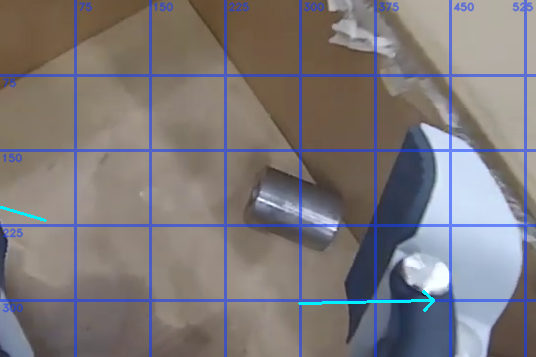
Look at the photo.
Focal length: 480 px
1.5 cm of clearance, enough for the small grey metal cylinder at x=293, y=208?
no
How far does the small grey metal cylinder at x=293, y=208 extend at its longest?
5.8 cm
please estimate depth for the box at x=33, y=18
27.5 cm
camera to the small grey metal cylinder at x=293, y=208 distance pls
28.5 cm
